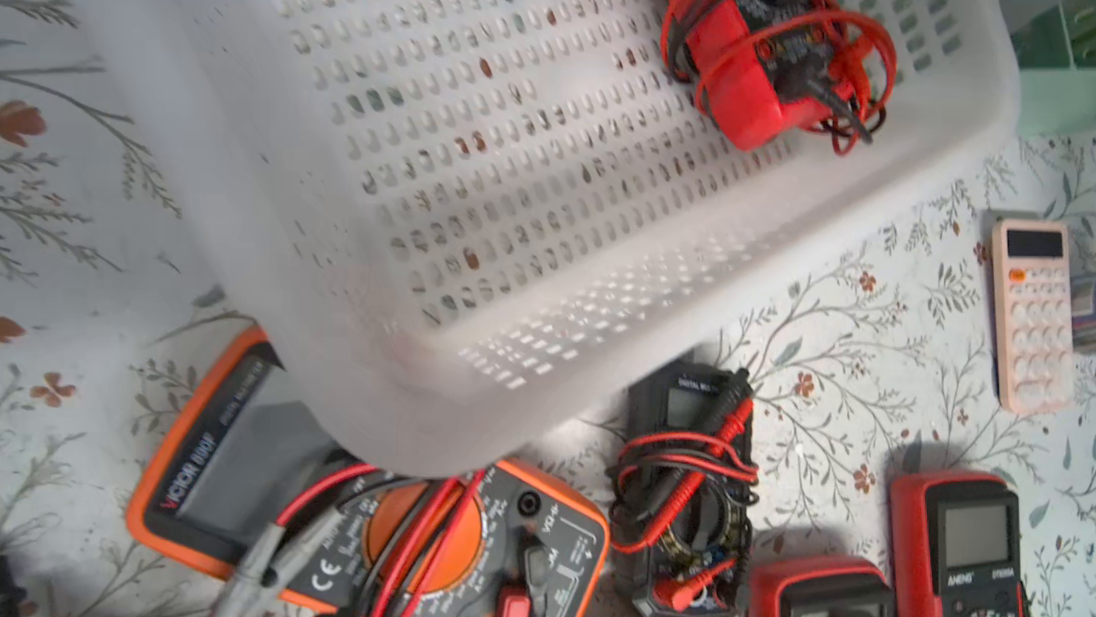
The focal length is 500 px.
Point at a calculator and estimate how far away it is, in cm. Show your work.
Location: (1026, 245)
Endpoints: (1029, 219), (1037, 413)
Apparent span = √((1037 - 1029)² + (413 - 219)²) = 194 px
Physical span ≈ 14.1 cm
Distance from the camera = focal length × physical span / apparent span = 500 × 14.1 / 194 = 36.3 cm
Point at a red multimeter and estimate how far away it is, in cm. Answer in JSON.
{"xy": [799, 590], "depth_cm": 26.8}
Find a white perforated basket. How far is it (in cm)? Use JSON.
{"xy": [483, 222], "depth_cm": 24.6}
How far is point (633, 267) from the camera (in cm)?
26.7
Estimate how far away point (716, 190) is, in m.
0.297
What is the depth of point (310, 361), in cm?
12.7
